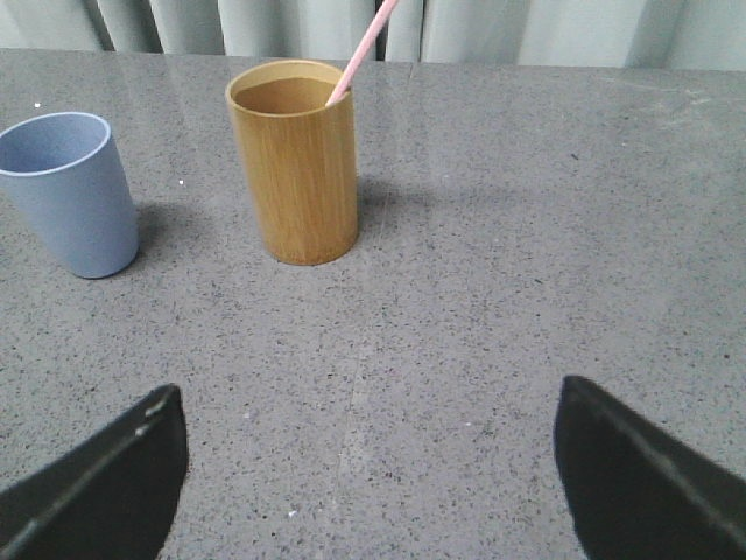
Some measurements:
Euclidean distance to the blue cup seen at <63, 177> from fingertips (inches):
12.7
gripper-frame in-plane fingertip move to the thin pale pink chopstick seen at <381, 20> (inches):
0.1 right and 3.4 up
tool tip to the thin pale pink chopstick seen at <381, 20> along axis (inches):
10.6
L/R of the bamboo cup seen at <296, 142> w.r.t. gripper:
left
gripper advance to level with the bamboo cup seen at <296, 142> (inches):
10.4
